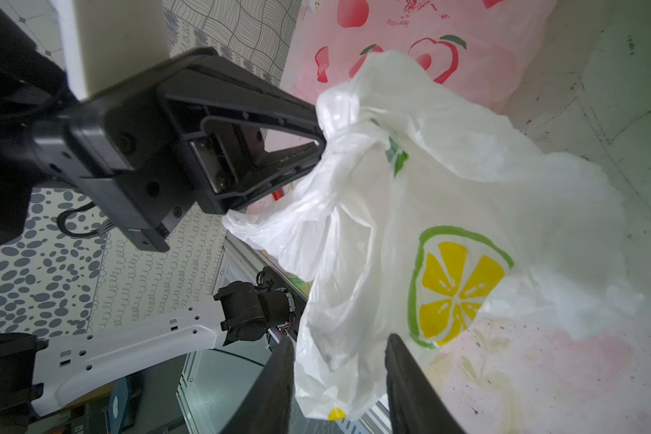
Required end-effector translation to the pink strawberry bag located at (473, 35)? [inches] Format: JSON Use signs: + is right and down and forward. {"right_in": 5.5, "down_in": -4.8, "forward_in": 9.5}
